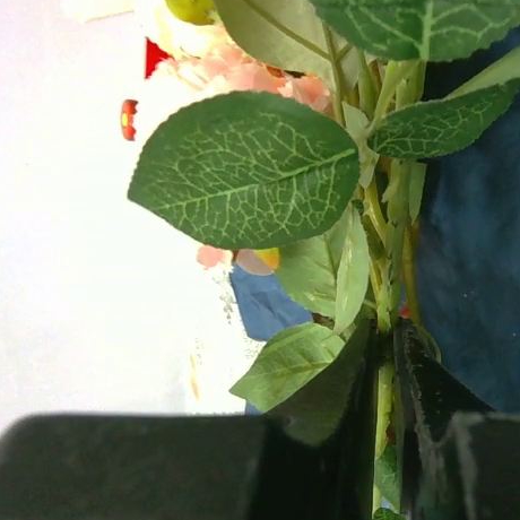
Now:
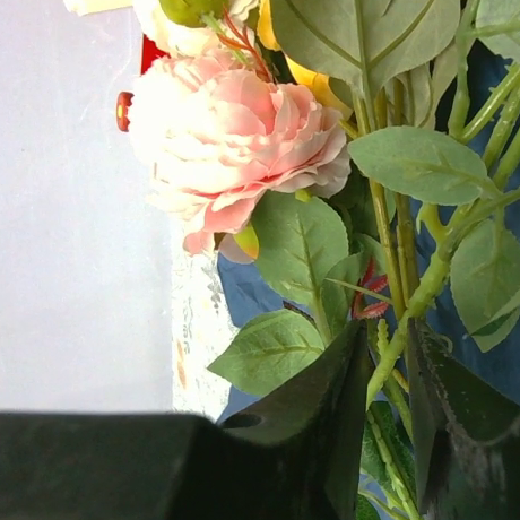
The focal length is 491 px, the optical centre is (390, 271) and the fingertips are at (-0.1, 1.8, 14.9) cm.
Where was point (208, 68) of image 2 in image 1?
[215, 67]
